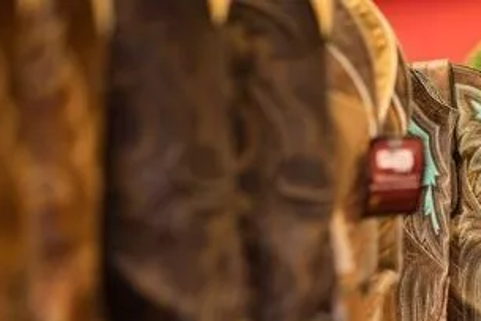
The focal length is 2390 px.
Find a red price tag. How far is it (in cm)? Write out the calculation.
Position in the image: (394, 176)
Edges: (388, 214), (399, 138)
Apparent span = √((399 - 388)² + (214 - 138)²) = 77 px
Actual span ≈ 5.1 cm
Depth = focal length · actual span / apparent span = 2390 · 5.1 / 77 = 158.3 cm
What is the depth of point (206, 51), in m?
1.470
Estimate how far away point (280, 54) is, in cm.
151.9
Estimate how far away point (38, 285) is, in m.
1.385
